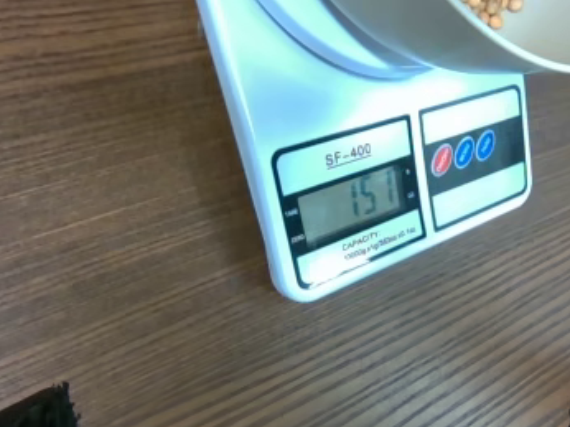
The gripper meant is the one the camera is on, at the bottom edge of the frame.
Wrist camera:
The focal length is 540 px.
how much further forward from fingertips to the scale at 353,205
Use centimetres.
12.6

How far should the hand move laterally to line up with the scale at 353,205 (centimetres)? Count left as positive.
-0.7

